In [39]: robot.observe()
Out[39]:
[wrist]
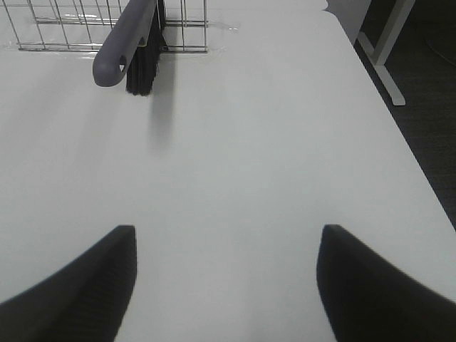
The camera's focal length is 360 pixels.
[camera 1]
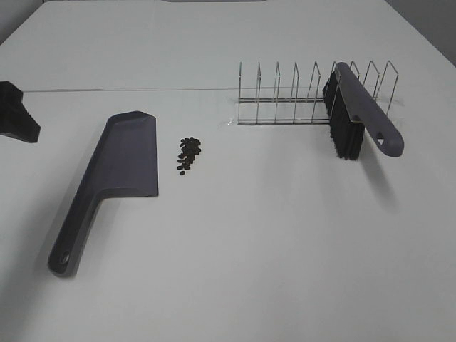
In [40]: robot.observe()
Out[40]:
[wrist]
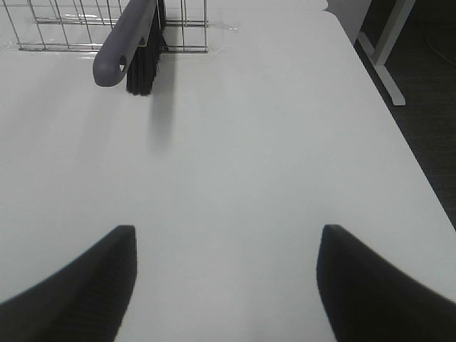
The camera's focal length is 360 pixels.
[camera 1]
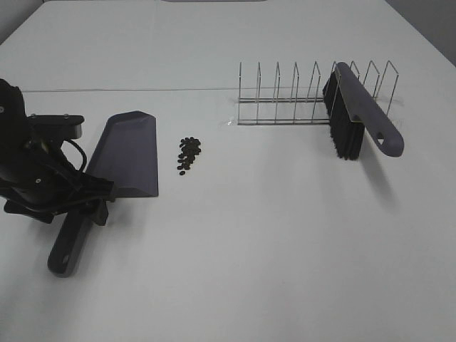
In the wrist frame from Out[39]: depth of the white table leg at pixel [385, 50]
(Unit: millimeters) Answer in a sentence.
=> Seen from the camera, the white table leg at pixel [385, 50] lies at a depth of 1490 mm.
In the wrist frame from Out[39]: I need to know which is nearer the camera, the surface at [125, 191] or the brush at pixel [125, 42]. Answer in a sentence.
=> Measured from the camera, the closer of the surface at [125, 191] and the brush at pixel [125, 42] is the brush at pixel [125, 42].
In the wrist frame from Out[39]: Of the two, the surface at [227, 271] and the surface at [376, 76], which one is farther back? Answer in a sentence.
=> Depth comparison of the surface at [227, 271] and the surface at [376, 76]: the farther is the surface at [376, 76].
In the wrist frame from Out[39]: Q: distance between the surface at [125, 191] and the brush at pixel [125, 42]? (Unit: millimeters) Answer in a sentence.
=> The distance separating the surface at [125, 191] and the brush at pixel [125, 42] is roughly 167 mm.
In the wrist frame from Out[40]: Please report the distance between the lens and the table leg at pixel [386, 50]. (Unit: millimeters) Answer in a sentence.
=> The table leg at pixel [386, 50] is at a depth of 1493 mm.
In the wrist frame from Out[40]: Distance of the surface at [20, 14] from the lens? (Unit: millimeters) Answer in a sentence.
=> In camera coordinates, the surface at [20, 14] has a depth of 625 mm.
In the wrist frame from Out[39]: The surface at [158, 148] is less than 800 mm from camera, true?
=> yes
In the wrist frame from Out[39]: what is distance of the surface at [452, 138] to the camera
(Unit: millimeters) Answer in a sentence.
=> Seen from the camera, the surface at [452, 138] lies at a depth of 1372 mm.
